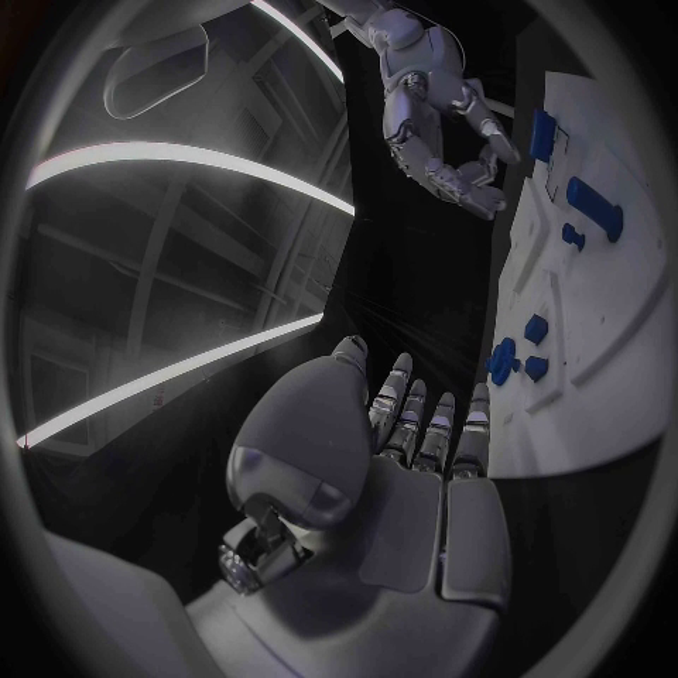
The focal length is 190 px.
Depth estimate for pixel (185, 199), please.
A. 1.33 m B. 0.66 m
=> A
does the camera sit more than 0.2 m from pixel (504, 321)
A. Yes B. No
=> A
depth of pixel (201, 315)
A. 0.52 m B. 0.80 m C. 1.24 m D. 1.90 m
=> D
